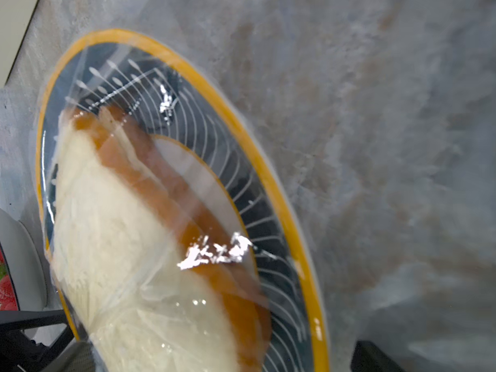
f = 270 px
Starting from the middle of the photo, should the arm slide right or left to touch the plate at column 124, row 84?
=> left
In standard image coordinates, is the x value of the plate at column 124, row 84 greater than half the image width?
=> no
